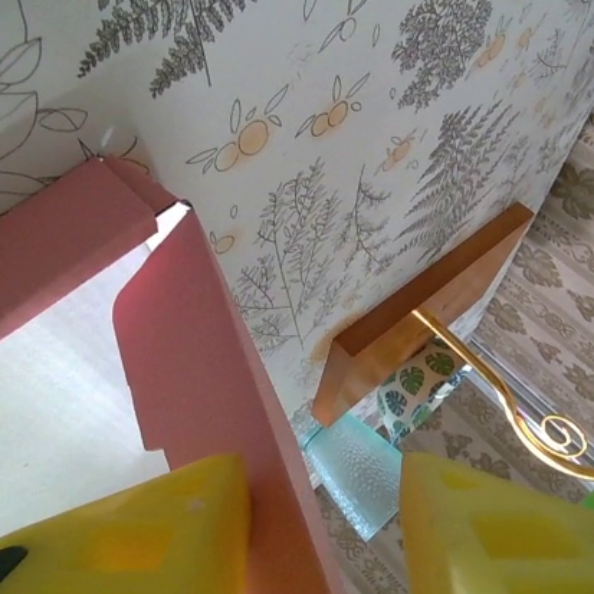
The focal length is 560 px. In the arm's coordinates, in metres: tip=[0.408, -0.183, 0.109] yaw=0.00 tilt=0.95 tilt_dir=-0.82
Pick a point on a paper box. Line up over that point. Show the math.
Paper box: at (74, 341)
Spot straight below the gripper: (95, 240)
Offset right in the image: about -0.020 m
Offset up in the image: about -0.058 m
Image right, in the arm's axes = (cos(yaw), sin(yaw)) = (cos(0.00), sin(0.00)) = (1.000, 0.000)
Image up, in the arm's axes = (-sin(yaw), cos(yaw)) = (0.000, 1.000)
Move = offset right * image right + offset up * image up = -0.020 * (1.000, 0.000) + (-0.058) * (0.000, 1.000) = (-0.020, -0.058) m
Target = tip + move = (0.408, -0.183) + (-0.020, -0.058) = (0.388, -0.241) m
Length of the move = sqrt((-0.020)^2 + (-0.058)^2) = 0.061 m
Already lined up (within 0.02 m)? 0.061 >= 0.02, so no
